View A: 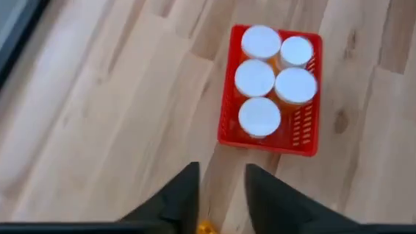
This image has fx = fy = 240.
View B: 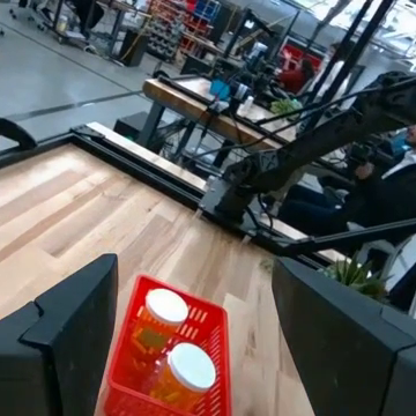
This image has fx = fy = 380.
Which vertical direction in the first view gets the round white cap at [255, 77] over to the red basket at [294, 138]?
down
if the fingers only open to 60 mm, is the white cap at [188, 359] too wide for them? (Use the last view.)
No
